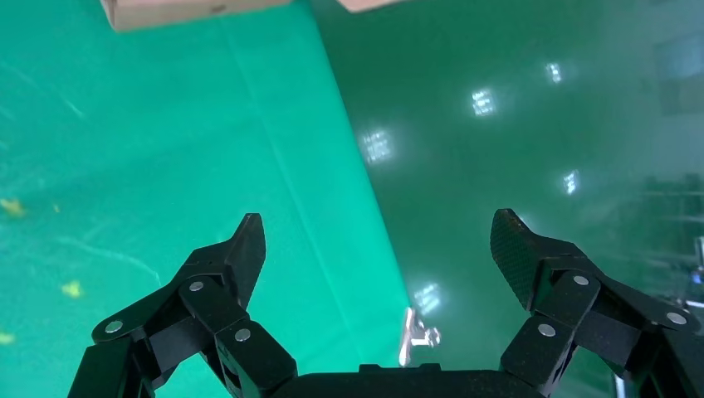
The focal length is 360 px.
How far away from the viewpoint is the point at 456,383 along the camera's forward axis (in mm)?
67

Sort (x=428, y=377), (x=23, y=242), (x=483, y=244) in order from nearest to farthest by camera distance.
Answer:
(x=428, y=377), (x=23, y=242), (x=483, y=244)

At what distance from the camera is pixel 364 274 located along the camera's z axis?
17.80 inches

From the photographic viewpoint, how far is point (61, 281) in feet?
0.943

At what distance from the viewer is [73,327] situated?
0.292 m

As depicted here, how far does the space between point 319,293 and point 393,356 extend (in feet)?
0.490

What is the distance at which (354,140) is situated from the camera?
442 mm

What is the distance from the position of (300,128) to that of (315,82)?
2.22 inches

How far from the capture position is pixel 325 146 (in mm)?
420

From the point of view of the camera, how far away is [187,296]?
0.095 m

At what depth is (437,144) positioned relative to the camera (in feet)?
1.609

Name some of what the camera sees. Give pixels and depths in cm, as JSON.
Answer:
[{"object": "small metal clip", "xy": [415, 332], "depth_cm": 50.0}]

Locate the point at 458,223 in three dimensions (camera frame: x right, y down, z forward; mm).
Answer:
(150, 30, 523)

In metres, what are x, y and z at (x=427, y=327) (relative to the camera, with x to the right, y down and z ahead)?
(0.103, 0.176, 0.511)

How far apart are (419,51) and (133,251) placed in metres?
0.396

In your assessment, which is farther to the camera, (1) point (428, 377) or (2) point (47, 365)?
(2) point (47, 365)

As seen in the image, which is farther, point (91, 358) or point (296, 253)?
point (296, 253)

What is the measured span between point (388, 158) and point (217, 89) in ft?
0.707
